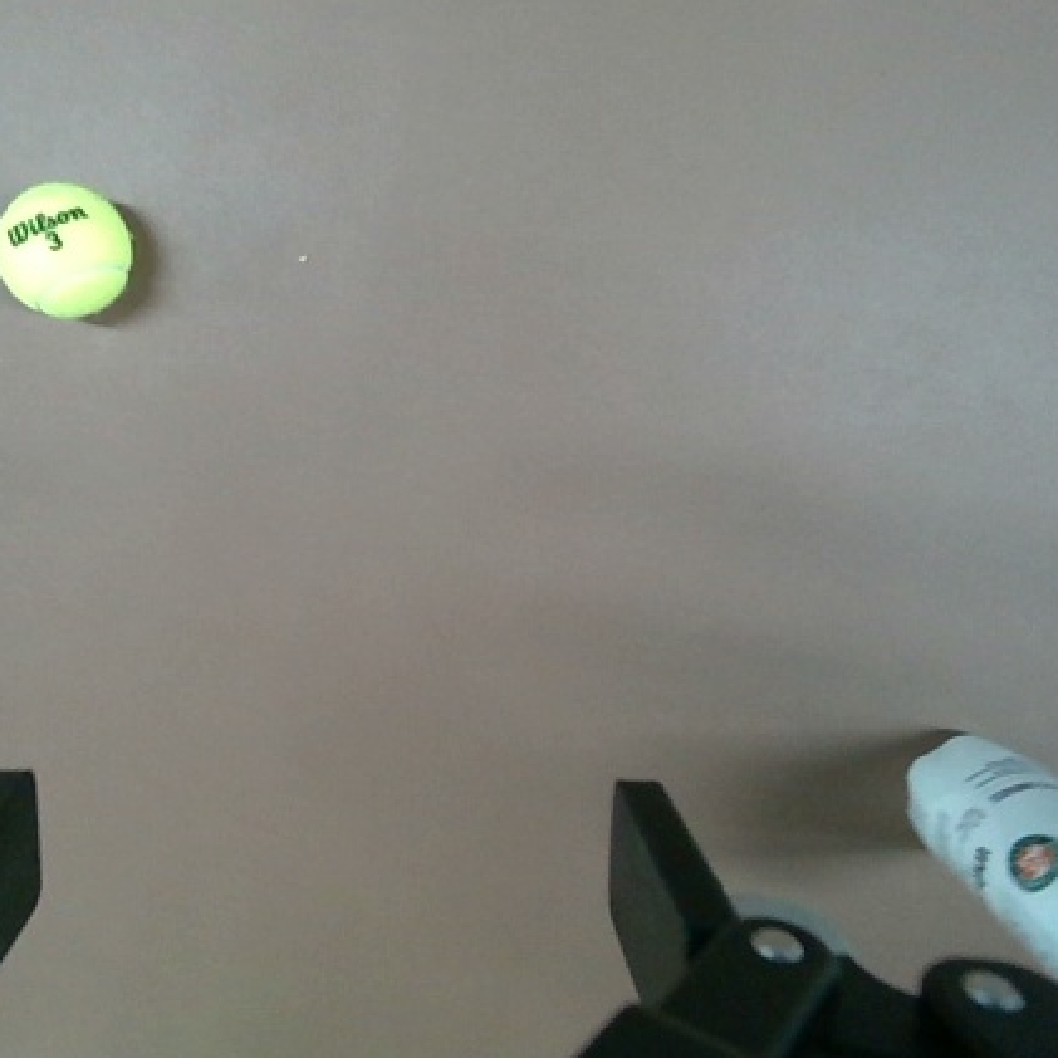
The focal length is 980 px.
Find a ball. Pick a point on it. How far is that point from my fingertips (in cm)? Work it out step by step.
Where the fingertips would meet: at (326, 833), depth ≈ 16.4 cm
Ball: at (64, 247), depth ≈ 48.3 cm
Ahead = object depth - fingertip depth = 48.3 - 16.4 = 31.9 cm
Right of the fingertips ≈ -15.0 cm
Down from the fingertips ≈ -17.1 cm
Distance = √(ahead² + right² + down²) = √(31.9² + (-15.0)² + (-17.1)²) = 39.2 cm
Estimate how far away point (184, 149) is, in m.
0.531
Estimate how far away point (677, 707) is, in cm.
56.8
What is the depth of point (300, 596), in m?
0.567
